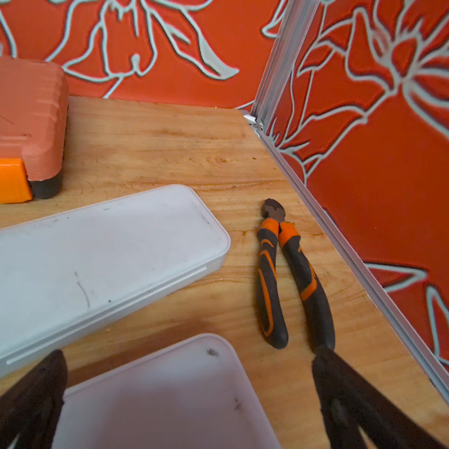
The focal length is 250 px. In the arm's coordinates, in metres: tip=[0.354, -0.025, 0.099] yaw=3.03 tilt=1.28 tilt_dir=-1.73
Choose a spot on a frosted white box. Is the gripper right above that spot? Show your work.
Frosted white box: pixel (170, 397)
Spot straight below the gripper: (176, 404)
Offset right in the image ≈ -0.003 m
Offset up in the image ≈ 0.003 m
Image right, in the arm's axes = (cos(yaw), sin(yaw)) = (cos(3.03), sin(3.03)) = (-0.994, 0.111)
Image up, in the arm's axes = (-sin(yaw), cos(yaw)) = (-0.111, -0.994)
Move = offset right * image right + offset up * image up = -0.003 * (-0.994, 0.111) + 0.003 * (-0.111, -0.994) = (0.003, -0.003) m
New position = tip + move = (0.354, -0.025) + (0.003, -0.003) = (0.357, -0.028) m
Length of the move = sqrt(0.003^2 + (-0.003)^2) = 0.004 m
Lined up (within 0.02 m)? 0.004 < 0.02, so yes
